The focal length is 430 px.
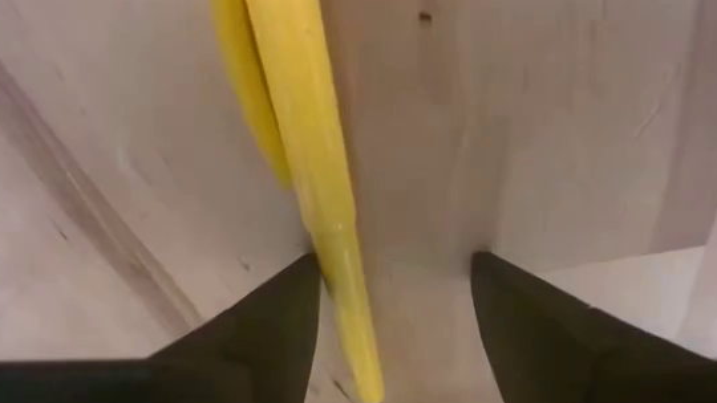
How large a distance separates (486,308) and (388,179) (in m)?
0.037

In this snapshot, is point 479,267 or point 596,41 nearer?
point 596,41

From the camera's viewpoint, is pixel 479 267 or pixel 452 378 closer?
pixel 479 267

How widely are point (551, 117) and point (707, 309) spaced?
3.08 inches

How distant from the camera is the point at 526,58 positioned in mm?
74

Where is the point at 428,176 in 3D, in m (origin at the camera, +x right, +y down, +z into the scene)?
(0.014, -0.005, 0.089)

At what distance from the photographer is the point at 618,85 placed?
0.252 feet

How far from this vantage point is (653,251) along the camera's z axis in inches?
3.96

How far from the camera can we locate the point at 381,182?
8.9cm

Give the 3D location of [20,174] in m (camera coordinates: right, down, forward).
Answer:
(-0.072, -0.006, 0.091)

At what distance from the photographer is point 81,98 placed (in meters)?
0.079

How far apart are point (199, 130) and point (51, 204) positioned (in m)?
0.043

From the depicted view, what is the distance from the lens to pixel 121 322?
121mm

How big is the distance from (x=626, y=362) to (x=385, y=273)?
56 mm

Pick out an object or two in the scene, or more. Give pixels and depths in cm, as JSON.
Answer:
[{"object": "yellow marker", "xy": [307, 155], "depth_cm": 7.9}]

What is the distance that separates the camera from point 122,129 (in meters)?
0.083

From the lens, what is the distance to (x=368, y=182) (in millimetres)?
89

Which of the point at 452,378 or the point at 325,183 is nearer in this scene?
the point at 325,183
